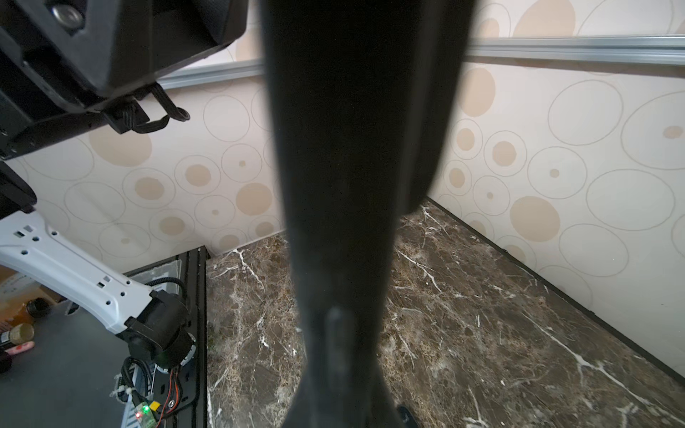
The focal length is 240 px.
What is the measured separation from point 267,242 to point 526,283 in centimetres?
66.3

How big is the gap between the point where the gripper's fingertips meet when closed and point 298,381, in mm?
410

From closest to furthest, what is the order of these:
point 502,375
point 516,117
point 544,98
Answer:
point 502,375
point 544,98
point 516,117

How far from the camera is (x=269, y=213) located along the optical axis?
770 mm

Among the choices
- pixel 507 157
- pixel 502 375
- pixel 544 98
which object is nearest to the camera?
pixel 502 375

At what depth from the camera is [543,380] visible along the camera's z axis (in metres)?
0.398

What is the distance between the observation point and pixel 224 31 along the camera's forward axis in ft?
0.412

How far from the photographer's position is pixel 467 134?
655 mm

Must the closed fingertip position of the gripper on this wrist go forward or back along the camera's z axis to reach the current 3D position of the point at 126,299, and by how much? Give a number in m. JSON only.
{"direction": "forward", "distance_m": 0.280}

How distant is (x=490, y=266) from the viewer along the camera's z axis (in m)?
0.582

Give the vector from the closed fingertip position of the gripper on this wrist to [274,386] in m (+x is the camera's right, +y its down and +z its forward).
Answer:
(-0.118, 0.238, 0.328)

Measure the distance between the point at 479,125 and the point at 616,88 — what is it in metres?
0.249

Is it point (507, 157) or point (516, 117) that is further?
point (507, 157)

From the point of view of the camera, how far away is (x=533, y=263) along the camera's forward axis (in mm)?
588

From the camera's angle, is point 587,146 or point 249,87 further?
point 249,87

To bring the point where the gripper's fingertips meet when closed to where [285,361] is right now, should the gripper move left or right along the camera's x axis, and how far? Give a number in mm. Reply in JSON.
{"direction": "left", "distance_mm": 107}

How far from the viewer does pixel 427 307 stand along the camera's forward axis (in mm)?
514

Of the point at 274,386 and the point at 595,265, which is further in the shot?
the point at 595,265

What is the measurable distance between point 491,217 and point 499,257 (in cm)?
10.9

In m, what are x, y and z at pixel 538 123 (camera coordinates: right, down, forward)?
(0.406, -0.171, 0.496)

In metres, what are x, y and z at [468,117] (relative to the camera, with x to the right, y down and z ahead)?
(0.334, -0.235, 0.636)

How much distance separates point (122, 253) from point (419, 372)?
76.9cm

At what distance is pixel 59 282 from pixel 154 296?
112mm

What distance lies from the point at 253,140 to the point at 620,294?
0.857m

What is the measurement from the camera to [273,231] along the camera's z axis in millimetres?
809

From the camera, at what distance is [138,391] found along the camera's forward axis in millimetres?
420

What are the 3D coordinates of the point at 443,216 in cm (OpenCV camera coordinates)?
(31.1, 1.3, 74.1)
